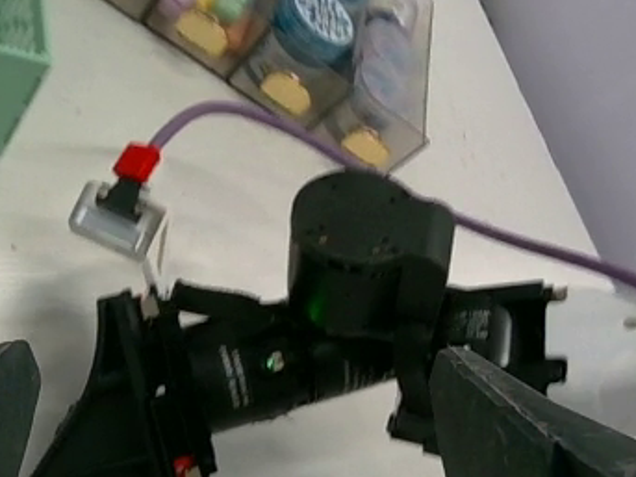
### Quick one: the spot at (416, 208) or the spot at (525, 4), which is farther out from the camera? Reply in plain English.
The farther one is the spot at (525, 4).

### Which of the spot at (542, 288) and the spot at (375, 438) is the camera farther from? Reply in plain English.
The spot at (375, 438) is the farther one.

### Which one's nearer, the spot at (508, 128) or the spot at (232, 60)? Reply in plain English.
That's the spot at (232, 60).

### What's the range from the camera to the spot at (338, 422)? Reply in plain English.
Estimated at 0.490 m.

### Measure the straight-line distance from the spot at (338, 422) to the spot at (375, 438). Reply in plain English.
Roughly 0.033 m in a straight line.

